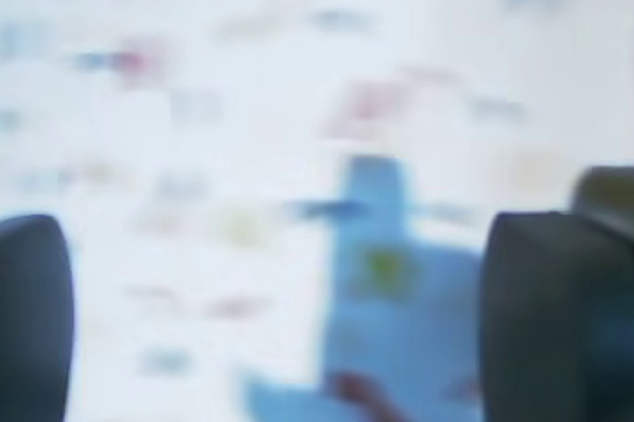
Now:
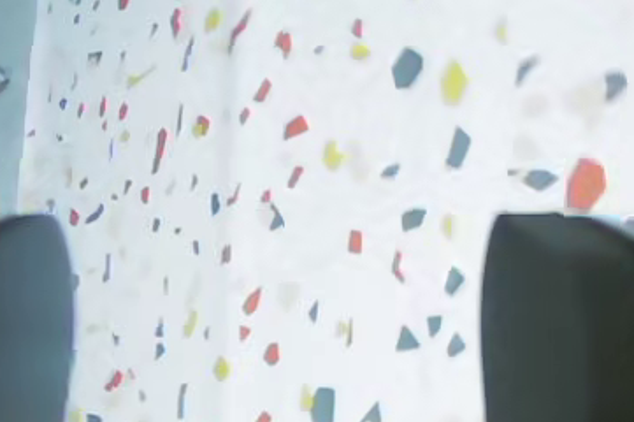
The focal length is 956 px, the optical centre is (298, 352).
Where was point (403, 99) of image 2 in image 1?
out of view
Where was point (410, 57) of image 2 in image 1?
out of view
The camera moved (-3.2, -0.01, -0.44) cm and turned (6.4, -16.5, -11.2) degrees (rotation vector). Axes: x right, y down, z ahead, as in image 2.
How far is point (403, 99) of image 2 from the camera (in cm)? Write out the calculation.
Same point in image 1: out of view, so can't triangulate
Depth by eye ≈ 30.2 cm
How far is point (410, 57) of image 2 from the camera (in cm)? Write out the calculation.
Same point in image 1: out of view, so can't triangulate
Depth by eye ≈ 30.0 cm
